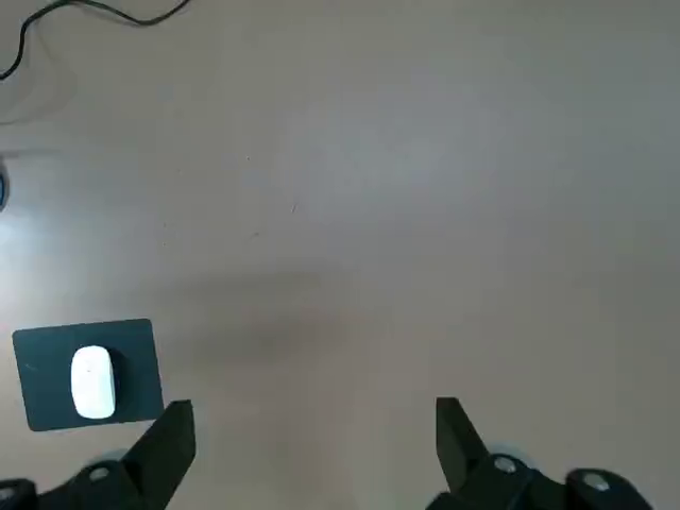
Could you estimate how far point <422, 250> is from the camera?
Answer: approximately 621 millimetres
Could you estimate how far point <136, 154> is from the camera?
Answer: approximately 589 millimetres
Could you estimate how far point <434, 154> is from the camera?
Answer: approximately 608 millimetres
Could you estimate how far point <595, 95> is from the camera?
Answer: approximately 607 millimetres
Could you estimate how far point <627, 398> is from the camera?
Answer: approximately 659 millimetres
